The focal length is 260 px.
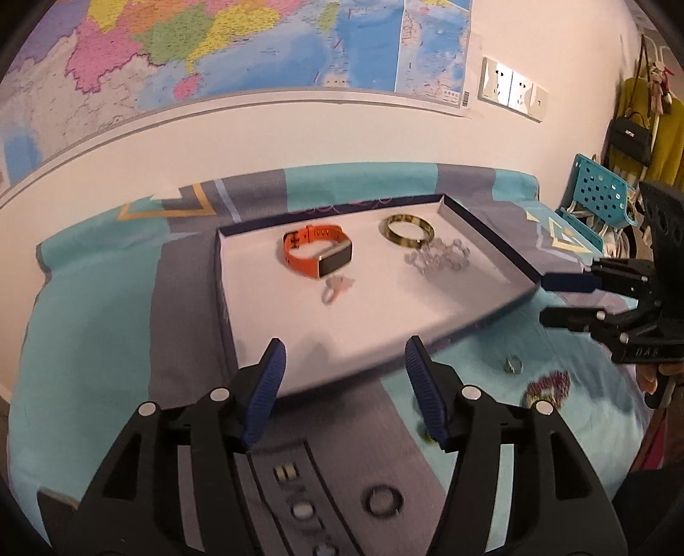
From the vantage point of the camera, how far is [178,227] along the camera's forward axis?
0.298 metres

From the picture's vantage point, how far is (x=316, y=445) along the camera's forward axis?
0.136 meters

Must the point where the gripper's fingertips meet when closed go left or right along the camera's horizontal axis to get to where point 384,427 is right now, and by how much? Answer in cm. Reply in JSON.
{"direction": "right", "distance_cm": 2.6}

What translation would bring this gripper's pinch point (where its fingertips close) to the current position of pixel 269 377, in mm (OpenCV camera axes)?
(-28, 4, -39)

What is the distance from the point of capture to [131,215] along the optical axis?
0.836 ft

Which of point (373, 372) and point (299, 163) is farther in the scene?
point (299, 163)

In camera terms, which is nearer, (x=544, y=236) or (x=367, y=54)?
(x=367, y=54)

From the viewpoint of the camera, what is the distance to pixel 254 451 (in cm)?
12.7

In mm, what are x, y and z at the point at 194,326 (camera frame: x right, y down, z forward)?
(-123, 42, 188)

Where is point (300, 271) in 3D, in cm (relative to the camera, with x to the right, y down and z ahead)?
(-4.0, -0.4, 23.8)

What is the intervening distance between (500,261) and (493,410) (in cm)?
26.0

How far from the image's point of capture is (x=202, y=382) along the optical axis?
15.5cm

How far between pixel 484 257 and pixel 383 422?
234 mm

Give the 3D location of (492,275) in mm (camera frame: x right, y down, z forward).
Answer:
(168, 0, 265)

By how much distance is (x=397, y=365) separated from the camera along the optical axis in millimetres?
167

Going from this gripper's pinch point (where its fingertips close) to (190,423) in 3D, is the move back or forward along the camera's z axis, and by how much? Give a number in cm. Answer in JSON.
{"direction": "back", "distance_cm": 6.9}

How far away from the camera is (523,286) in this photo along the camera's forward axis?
0.247 metres

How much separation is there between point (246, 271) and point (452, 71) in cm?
42.5

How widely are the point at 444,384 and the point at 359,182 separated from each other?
333 mm

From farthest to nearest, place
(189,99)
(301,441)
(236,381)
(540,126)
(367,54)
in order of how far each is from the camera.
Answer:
(540,126) > (367,54) > (189,99) > (301,441) > (236,381)

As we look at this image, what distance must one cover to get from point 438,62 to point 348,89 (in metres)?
0.161

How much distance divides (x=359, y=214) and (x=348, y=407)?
0.217m

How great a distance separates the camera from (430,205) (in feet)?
1.121

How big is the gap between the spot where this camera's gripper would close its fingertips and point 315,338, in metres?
0.067

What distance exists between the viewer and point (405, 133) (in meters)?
0.358

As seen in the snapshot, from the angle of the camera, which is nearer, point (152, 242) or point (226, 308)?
point (226, 308)

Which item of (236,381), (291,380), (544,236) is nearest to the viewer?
(236,381)
